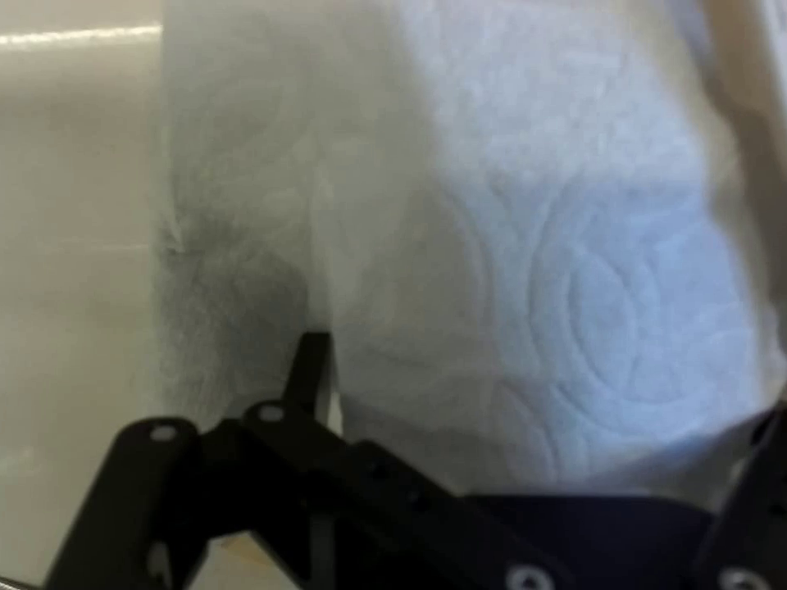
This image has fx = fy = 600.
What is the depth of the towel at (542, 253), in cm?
13.8
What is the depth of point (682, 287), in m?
0.127
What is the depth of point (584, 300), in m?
0.127
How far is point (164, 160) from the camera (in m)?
0.140
